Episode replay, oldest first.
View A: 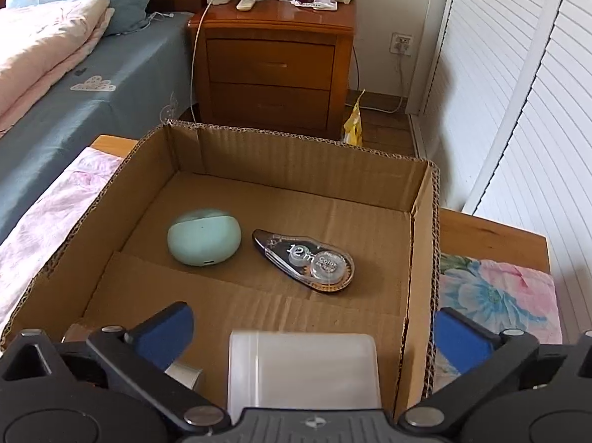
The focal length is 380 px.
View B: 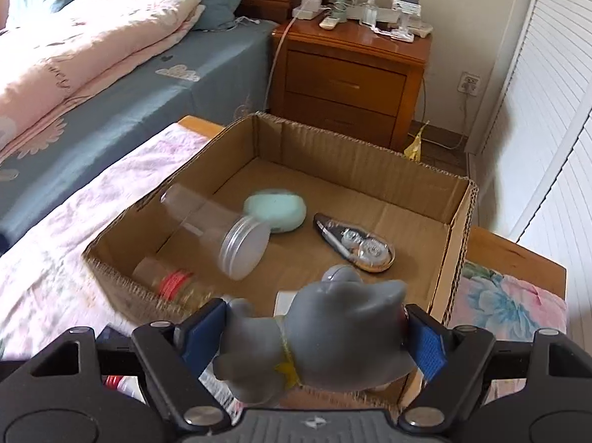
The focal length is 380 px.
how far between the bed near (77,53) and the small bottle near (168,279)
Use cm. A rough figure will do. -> 75 centimetres
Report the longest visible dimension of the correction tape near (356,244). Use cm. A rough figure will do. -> 8 centimetres
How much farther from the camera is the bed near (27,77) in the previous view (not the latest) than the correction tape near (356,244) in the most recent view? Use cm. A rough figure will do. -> 28 centimetres
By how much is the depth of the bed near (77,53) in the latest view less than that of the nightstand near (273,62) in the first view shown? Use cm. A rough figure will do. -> 33 centimetres
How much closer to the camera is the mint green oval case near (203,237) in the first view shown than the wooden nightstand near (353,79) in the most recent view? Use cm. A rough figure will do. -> 79 centimetres
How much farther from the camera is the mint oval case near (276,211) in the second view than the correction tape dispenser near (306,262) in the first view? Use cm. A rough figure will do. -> 6 centimetres
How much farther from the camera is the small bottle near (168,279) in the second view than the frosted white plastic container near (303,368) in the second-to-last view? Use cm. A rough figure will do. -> 6 centimetres
